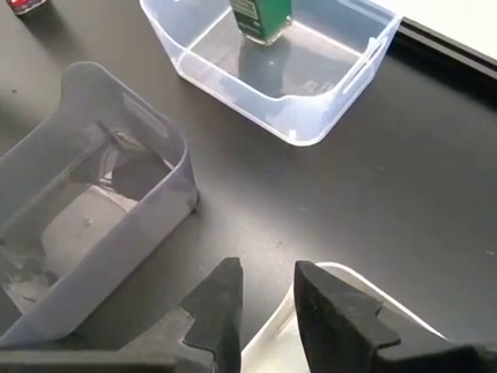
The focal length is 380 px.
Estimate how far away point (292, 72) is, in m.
0.379
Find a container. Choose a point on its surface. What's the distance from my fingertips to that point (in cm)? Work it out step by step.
Where the fingertips would meet: at (268, 277), depth: about 10.9 cm
Container: at (38, 237), depth: about 34.2 cm
Ahead = object depth - fingertip depth = 34.2 - 10.9 = 23.3 cm
Right of the fingertips: about -18.7 cm
Down from the fingertips: about 0.4 cm
Total distance = sqrt(ahead^2 + right^2 + down^2) = sqrt(23.3^2 + (-18.7)^2 + 0.4^2) = 29.9 cm
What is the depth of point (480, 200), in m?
0.312
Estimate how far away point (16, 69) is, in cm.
43.1
